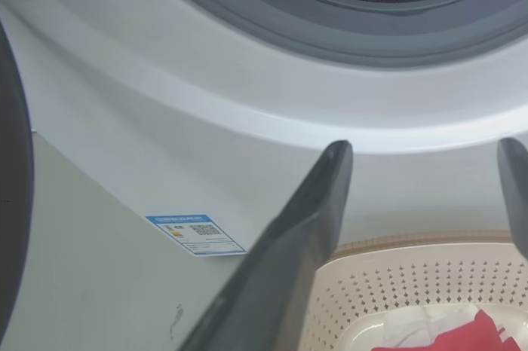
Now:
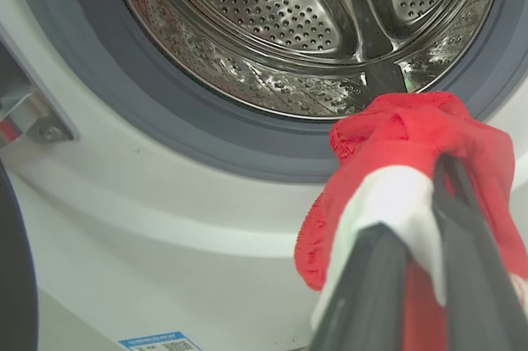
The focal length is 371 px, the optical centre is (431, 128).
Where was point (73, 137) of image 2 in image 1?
out of view
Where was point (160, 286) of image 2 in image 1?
[179, 162]
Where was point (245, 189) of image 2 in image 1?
[269, 60]
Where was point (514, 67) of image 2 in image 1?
out of view
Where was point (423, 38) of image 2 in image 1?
out of view
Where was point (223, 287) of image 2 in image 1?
[246, 172]
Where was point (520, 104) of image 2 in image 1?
out of view
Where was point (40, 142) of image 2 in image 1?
out of view
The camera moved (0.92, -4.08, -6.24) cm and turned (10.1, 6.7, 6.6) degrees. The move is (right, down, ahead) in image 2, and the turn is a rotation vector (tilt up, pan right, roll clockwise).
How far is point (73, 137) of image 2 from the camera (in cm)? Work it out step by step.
In image 1: out of view, so can't triangulate
Depth by eye ~ 25.7 cm
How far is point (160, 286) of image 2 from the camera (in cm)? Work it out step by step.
In image 1: (179, 162)
Lens distortion: too large to triangulate
Depth by eye ~ 34.5 cm
